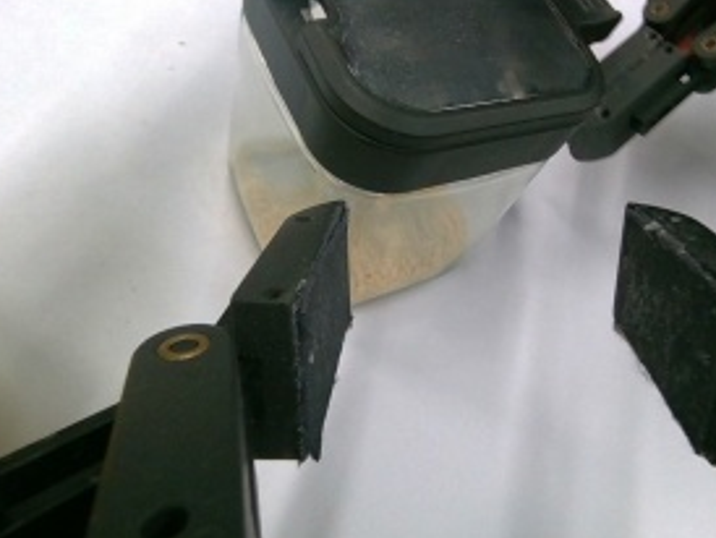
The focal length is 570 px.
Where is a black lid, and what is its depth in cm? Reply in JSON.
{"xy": [437, 82], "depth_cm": 12.3}
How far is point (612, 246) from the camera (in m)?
0.235
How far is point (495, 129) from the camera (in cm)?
12.7
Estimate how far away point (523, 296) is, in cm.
20.7
